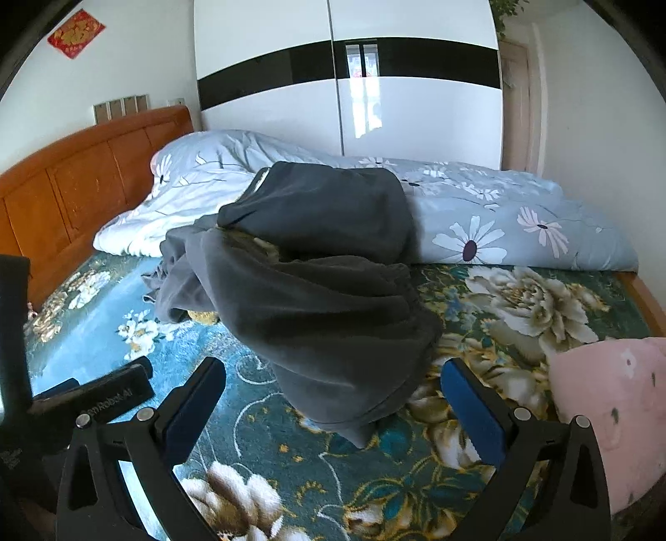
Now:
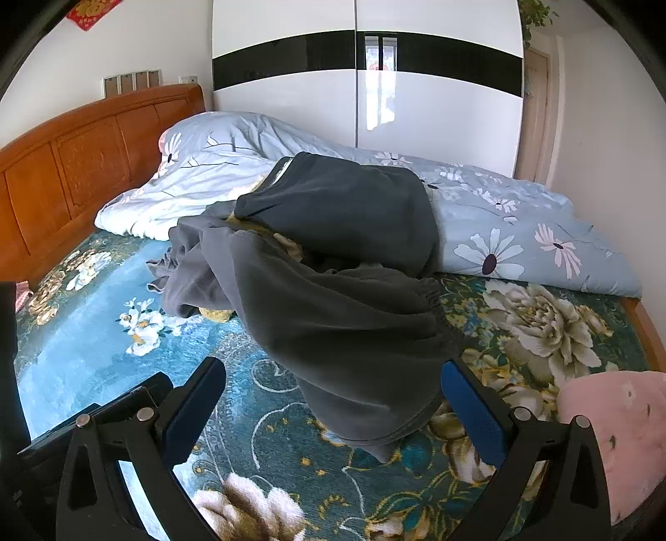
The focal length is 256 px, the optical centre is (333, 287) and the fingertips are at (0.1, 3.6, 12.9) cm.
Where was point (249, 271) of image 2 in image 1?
[218, 262]
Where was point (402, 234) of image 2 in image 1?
[374, 227]
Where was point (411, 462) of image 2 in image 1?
[390, 448]
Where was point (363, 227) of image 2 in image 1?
[333, 222]
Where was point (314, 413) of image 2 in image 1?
[293, 402]
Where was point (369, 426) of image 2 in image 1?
[341, 407]
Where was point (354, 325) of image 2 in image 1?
[319, 309]
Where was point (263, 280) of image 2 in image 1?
[230, 271]
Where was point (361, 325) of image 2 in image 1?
[326, 309]
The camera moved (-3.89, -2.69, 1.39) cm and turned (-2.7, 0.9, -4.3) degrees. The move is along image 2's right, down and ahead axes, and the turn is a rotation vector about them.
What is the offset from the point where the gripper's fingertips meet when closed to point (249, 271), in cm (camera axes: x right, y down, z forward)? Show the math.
Match in image 1: (218, 262)
Lens distortion: too large to triangulate
Estimated depth ≈ 19.3 cm
Right of the camera ≈ -6.5 cm
Down from the camera ≈ -1.2 cm
Offset = (right, down, depth) − fingertips = (-6.5, -1.2, 19.3) − (0.1, 3.6, 12.9) = (-6.6, -4.8, 6.4) cm
Between the fingers? no
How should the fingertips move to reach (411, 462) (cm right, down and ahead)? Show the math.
Match in image 1: (390, 448)
Lens distortion: too large to triangulate
Estimated depth ≈ 21.0 cm
Right of the camera ≈ 8.1 cm
Down from the camera ≈ 18.2 cm
Offset = (right, down, depth) − fingertips = (8.1, 18.2, 21.0) − (0.1, 3.6, 12.9) = (8.0, 14.6, 8.1) cm
Between the fingers? no
